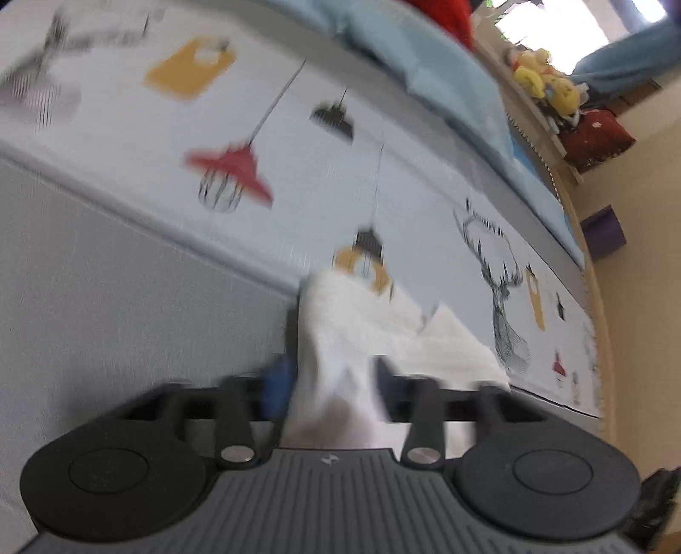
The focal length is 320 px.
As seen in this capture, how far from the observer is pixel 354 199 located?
292 mm

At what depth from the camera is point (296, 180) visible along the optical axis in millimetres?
260

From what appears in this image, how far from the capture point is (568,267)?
0.746 meters

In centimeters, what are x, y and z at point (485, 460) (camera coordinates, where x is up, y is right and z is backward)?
(-3.7, 3.2, -5.5)

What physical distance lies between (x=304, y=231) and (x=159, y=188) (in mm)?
115

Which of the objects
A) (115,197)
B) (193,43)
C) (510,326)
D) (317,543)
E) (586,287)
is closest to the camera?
(317,543)

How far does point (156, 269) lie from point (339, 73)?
0.382 meters

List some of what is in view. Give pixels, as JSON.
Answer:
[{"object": "garment", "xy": [353, 324]}]

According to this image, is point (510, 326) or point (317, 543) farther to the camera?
point (510, 326)

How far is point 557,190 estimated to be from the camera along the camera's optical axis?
1.070 metres

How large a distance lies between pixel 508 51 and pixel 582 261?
51.13 inches

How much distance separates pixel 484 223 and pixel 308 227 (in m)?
0.331

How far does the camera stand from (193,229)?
0.631ft

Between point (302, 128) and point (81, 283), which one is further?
point (302, 128)

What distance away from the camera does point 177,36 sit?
238mm

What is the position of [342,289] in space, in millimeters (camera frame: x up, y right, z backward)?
(-2, 6, -198)

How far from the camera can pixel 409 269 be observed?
0.987 feet

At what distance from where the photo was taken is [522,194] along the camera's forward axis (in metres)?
0.639
